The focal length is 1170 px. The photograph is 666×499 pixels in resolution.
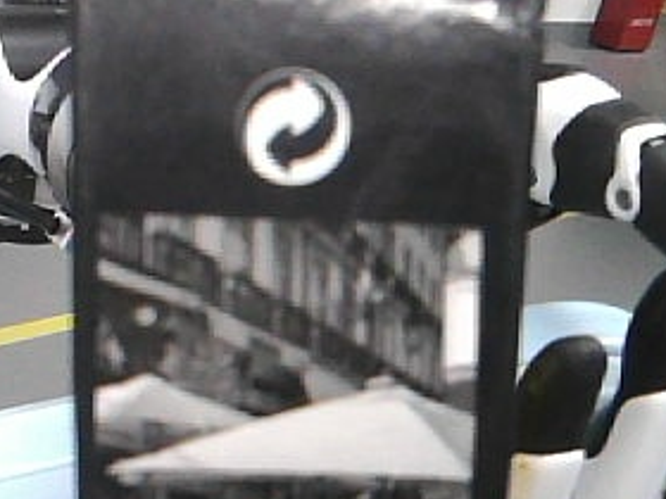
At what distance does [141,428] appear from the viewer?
0.085 metres

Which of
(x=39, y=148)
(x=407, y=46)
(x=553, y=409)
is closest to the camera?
(x=407, y=46)

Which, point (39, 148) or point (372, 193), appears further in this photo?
point (39, 148)

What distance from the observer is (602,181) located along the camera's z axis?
0.254m

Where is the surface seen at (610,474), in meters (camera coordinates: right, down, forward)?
(0.054, 0.044, 0.228)

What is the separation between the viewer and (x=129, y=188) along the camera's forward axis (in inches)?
3.27

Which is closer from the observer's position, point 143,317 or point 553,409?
point 143,317

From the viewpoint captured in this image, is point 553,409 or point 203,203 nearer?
point 203,203

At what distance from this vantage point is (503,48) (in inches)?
3.07

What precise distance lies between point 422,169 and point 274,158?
0.010m

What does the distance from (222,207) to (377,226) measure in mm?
11

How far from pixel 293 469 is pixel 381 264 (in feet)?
0.051

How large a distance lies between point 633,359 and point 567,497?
0.098ft

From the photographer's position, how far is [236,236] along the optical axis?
8.3cm

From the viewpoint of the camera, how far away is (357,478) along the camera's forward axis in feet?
0.266

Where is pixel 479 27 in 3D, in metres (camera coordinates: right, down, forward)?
(0.009, -0.014, 0.078)

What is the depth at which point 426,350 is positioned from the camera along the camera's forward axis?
8.2 cm

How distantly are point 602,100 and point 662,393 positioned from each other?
6.5 centimetres

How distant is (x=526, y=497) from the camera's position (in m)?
0.224

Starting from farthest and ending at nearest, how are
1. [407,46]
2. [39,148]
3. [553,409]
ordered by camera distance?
[39,148] > [553,409] > [407,46]

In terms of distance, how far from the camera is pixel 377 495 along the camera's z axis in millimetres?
81

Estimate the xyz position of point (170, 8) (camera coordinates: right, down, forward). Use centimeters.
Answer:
(-1.1, -1.6, 8.0)
